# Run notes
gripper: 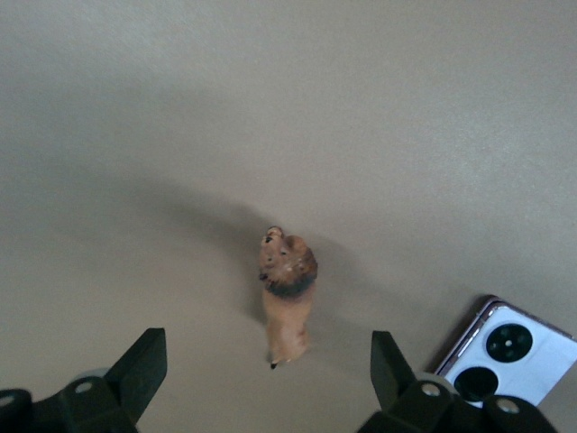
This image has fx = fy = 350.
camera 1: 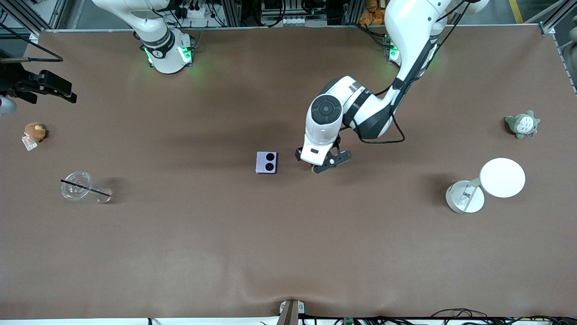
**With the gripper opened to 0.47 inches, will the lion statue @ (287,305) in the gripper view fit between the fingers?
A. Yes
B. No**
B. No

